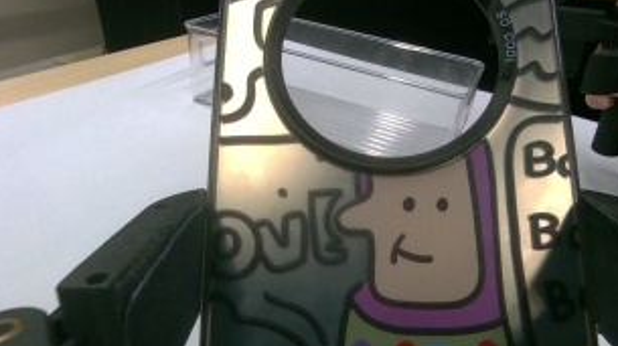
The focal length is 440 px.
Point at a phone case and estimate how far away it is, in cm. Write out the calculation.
Location: (396, 314)
Edges: (211, 186), (574, 186)
Apparent size = 574 - 211 = 363 px
Physical size ≈ 6.8 cm
Depth = focal length * physical size / apparent size = 440 * 6.8 / 363 = 8.2 cm
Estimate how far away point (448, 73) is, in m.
0.40
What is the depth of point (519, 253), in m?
0.08
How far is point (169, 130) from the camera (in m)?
0.37
